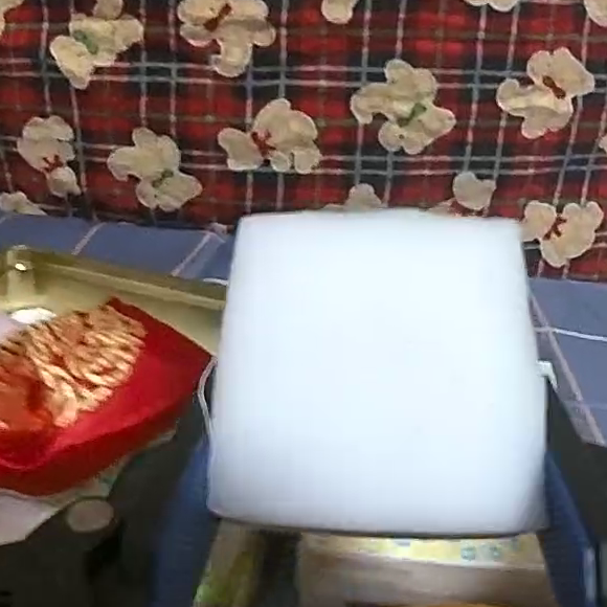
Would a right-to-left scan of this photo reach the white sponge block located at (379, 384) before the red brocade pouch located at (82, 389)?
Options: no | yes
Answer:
yes
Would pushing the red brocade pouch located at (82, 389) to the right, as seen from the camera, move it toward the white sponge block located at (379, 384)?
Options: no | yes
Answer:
yes
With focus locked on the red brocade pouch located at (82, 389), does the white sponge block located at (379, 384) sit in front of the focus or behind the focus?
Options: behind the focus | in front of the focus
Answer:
in front of the focus
